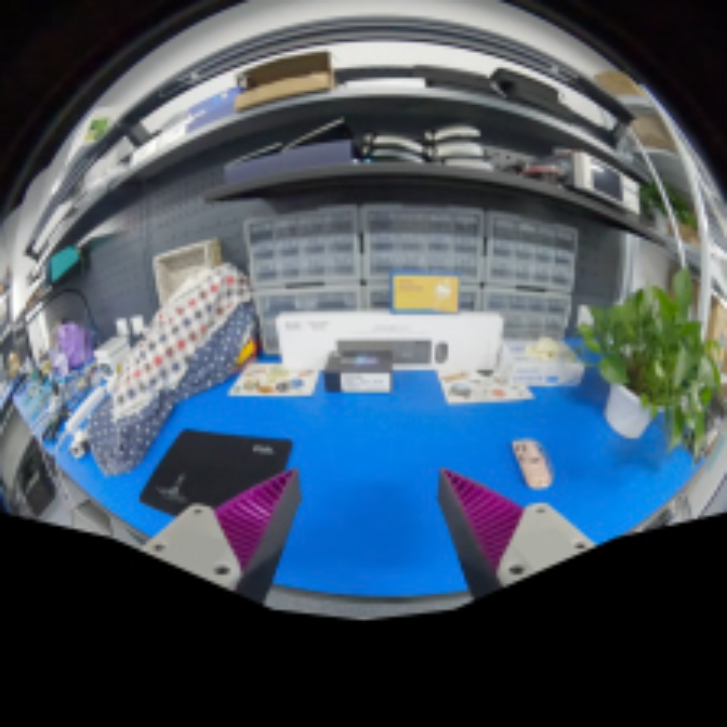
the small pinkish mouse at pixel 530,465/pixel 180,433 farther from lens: pixel 180,433
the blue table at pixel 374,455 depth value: 0.450 m
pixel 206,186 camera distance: 0.678 m
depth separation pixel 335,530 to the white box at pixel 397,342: 0.325 m
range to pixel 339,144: 0.443 m
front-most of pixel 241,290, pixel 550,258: pixel 550,258
